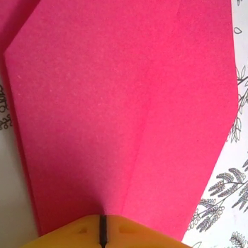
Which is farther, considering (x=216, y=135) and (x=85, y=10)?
(x=216, y=135)

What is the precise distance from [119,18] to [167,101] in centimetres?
3.5

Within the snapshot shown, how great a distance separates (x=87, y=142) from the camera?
0.082 m

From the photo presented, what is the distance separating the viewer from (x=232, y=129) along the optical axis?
134 millimetres

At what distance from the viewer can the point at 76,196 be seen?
3.30 inches

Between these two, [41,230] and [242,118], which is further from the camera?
[242,118]

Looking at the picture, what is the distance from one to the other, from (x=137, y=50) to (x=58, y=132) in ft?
0.116

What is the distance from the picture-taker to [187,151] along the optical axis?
114 millimetres

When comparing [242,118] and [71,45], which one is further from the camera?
[242,118]

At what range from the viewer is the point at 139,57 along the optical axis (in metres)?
0.088

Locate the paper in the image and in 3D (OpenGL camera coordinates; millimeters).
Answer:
(116, 99), at (-2, 8, -86)

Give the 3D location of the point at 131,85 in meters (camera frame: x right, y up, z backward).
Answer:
(0.002, 0.012, -0.088)

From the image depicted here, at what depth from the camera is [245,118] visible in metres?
0.138

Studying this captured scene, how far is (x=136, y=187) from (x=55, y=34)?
0.196ft

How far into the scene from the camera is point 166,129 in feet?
0.342

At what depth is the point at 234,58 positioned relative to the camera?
0.121 meters

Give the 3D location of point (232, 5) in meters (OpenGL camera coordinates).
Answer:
(0.043, 0.048, -0.116)

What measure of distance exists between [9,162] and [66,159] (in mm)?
16
